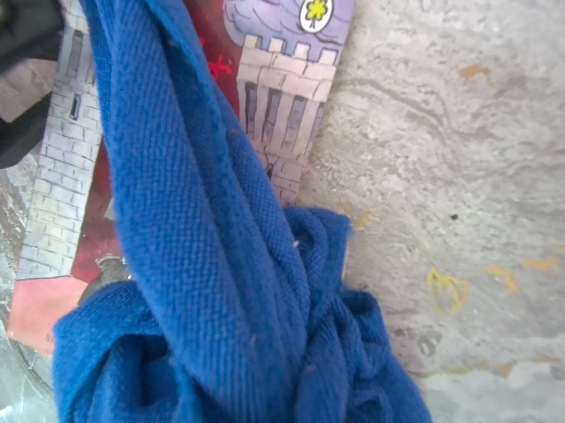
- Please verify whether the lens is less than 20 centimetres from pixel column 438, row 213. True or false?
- True.
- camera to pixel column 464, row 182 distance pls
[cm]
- 8.2 centimetres.
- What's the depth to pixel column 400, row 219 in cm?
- 8.9 centimetres.
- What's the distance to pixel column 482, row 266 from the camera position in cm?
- 8.3 centimetres.
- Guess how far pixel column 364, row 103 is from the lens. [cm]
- 8.7 centimetres.
